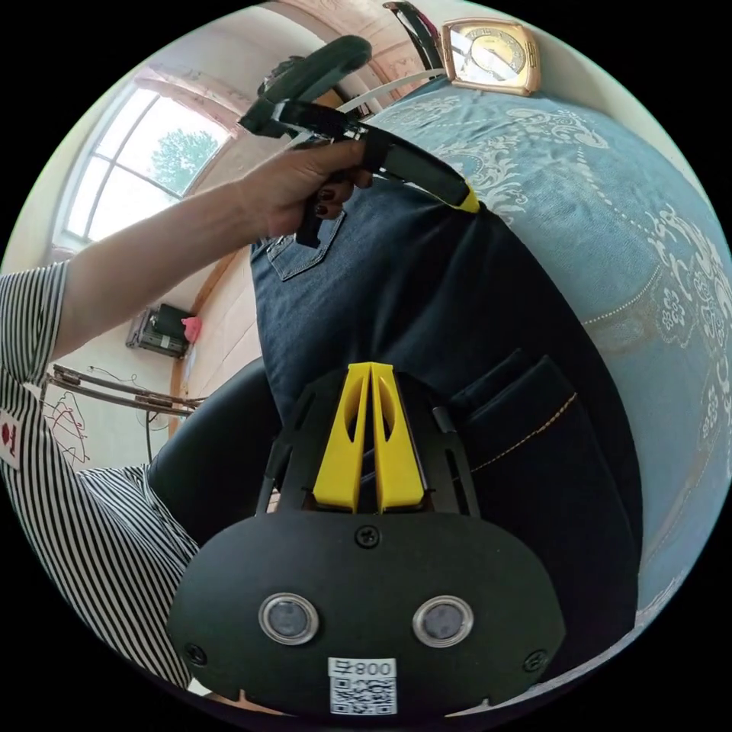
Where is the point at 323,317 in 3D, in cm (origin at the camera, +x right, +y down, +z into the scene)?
(-4.9, -5.8, 22.1)

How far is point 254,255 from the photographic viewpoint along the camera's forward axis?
35.0 centimetres

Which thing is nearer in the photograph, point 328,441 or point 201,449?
point 328,441

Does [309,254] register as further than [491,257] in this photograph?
Yes

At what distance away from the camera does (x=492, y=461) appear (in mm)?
126

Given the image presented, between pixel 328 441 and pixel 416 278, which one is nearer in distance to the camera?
pixel 328 441

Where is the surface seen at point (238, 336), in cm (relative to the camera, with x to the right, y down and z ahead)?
(-122.6, -33.3, 177.3)

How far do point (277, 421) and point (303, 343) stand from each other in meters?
0.10

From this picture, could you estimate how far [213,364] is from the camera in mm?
2027

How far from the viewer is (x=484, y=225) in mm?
153

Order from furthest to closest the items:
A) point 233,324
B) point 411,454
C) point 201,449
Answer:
point 233,324 > point 201,449 > point 411,454

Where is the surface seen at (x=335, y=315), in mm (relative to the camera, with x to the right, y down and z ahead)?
(-35, -58, 213)

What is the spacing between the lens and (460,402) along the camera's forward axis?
0.486 feet

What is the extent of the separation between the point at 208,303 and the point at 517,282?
3941mm

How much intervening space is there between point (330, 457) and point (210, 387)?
100.03 inches

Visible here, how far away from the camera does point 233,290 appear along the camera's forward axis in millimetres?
2189

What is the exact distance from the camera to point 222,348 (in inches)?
76.81

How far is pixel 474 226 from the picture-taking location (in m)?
0.16

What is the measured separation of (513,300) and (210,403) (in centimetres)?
39.2

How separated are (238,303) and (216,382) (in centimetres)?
86.0

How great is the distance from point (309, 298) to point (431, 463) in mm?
231

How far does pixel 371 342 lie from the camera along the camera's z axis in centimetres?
19.0

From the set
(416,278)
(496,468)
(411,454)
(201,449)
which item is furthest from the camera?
(201,449)
